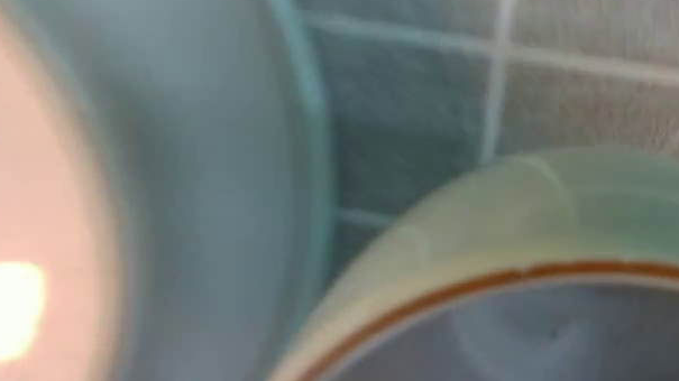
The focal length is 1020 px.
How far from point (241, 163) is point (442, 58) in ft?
0.16

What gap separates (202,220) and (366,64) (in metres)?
0.05

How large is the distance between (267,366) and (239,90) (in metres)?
0.06

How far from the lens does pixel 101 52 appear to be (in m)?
0.22

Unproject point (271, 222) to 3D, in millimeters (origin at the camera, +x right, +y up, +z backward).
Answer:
(-14, -7, -220)

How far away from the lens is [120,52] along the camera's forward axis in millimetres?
216

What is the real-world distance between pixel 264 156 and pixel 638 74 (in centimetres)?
8.1

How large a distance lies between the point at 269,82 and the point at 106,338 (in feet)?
0.19

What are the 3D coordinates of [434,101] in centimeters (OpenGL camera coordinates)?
(2.1, 2.0, -22.2)

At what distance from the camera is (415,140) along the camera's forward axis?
8.88 inches

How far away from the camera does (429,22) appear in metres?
0.22

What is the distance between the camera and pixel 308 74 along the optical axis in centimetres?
20.9

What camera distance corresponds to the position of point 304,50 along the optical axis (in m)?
0.21

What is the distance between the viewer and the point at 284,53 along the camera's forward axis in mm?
207

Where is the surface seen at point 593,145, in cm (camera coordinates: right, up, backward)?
(5.4, 1.0, -21.3)

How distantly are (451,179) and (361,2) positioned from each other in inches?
1.70

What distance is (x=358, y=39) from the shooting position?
0.22m

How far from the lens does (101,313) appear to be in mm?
209
